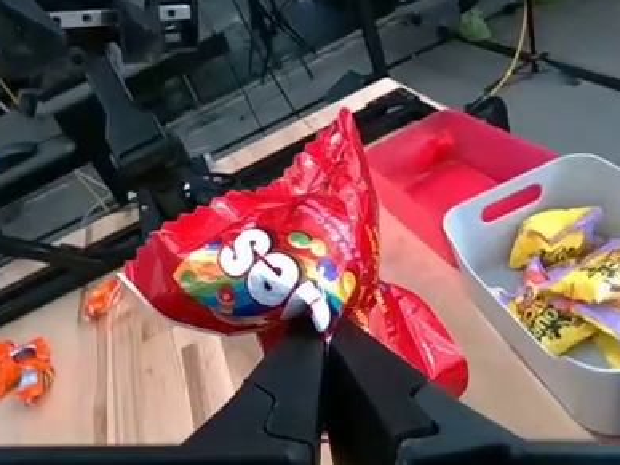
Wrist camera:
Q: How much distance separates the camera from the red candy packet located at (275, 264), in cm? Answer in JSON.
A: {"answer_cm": 10.0}
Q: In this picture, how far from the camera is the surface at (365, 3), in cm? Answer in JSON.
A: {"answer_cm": 257.5}
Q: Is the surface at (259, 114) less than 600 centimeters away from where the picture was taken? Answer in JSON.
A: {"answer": true}
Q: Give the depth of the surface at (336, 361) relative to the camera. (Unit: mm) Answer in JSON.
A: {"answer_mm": 85}
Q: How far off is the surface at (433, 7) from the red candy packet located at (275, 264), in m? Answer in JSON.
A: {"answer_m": 3.819}
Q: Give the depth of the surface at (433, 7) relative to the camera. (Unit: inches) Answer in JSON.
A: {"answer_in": 138.5}
